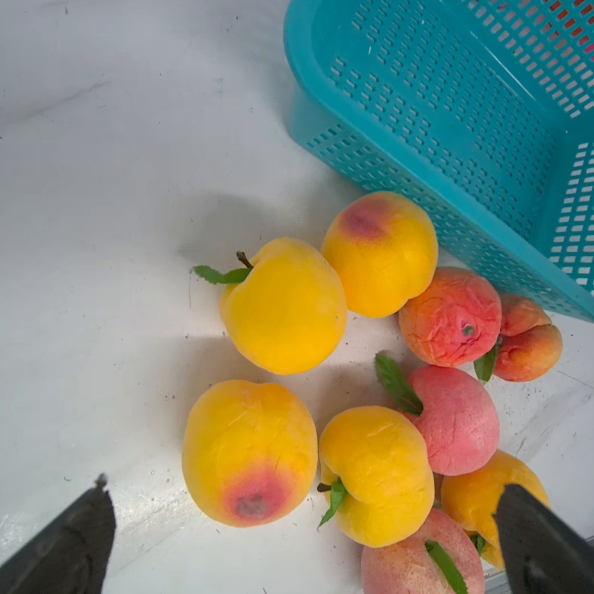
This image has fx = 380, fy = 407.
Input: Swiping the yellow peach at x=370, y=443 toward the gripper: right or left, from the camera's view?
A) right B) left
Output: B
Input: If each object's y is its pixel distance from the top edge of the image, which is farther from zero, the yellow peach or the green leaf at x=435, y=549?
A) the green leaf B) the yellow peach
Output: A
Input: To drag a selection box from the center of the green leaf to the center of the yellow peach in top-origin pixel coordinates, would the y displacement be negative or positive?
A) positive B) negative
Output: B
